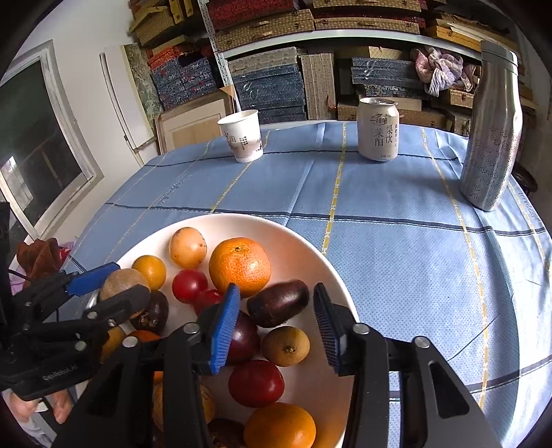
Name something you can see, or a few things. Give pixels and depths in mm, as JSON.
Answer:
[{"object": "dark purple fruit", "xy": [278, 303], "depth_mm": 112}]

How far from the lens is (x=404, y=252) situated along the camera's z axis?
17.0cm

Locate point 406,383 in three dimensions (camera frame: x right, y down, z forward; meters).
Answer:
(0.047, 0.054, 0.052)

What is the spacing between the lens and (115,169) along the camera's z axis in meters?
1.025

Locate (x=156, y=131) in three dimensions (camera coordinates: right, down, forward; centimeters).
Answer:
(-88.7, -75.8, 123.9)

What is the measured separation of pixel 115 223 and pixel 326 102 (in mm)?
1127

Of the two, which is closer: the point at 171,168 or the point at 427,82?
the point at 171,168

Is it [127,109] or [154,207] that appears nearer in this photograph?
[154,207]

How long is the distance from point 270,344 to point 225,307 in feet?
0.133

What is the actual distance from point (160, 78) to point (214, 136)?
72.0 cm

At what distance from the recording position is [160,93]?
3.701 ft

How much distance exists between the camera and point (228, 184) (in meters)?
0.319

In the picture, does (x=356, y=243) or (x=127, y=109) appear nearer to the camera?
(x=356, y=243)

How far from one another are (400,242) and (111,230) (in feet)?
1.503

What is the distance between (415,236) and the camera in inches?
7.04

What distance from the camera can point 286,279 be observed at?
0.161 metres

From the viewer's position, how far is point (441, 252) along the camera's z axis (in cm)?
15.8

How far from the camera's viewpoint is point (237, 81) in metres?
0.981
